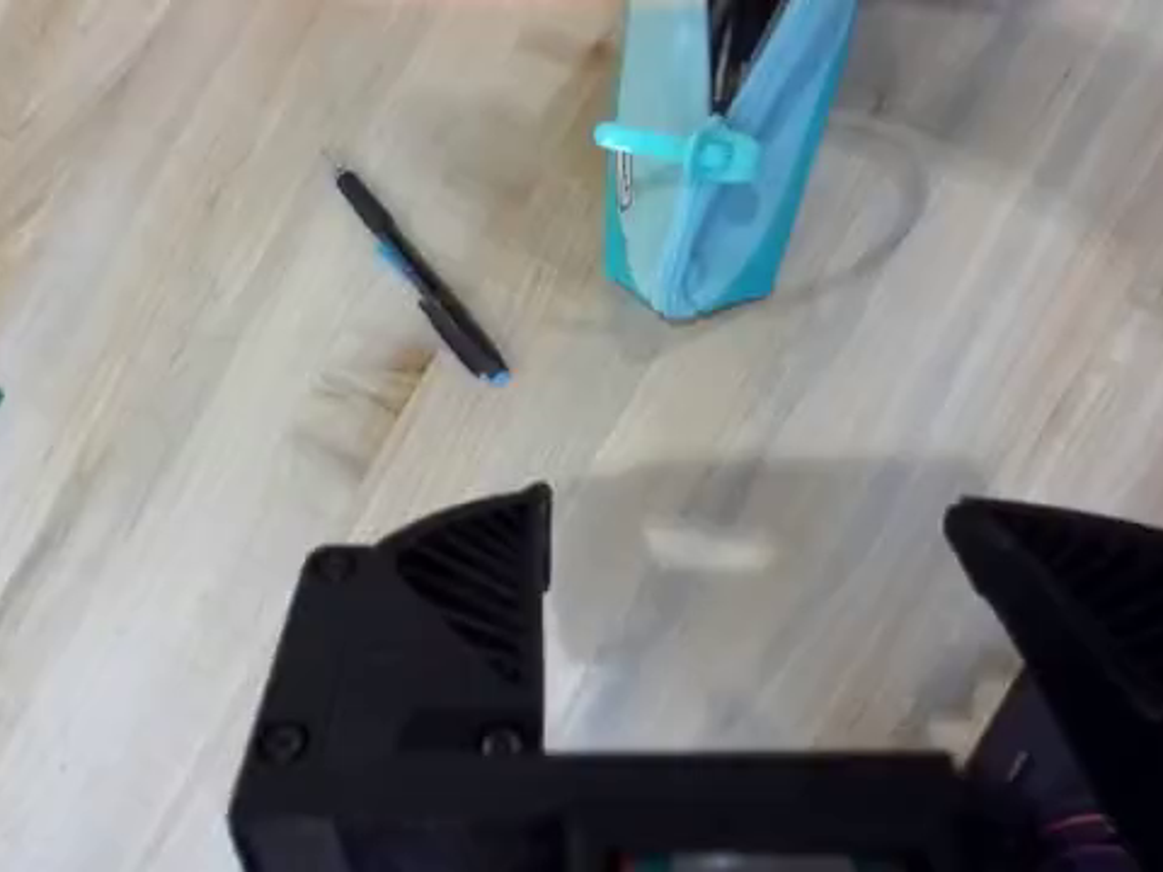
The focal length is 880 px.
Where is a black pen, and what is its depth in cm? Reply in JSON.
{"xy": [442, 306], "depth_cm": 41.6}
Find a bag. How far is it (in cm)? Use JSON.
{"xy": [732, 61], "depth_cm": 32.3}
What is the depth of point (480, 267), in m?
0.42
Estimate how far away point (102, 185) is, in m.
0.47
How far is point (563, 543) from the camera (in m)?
0.40
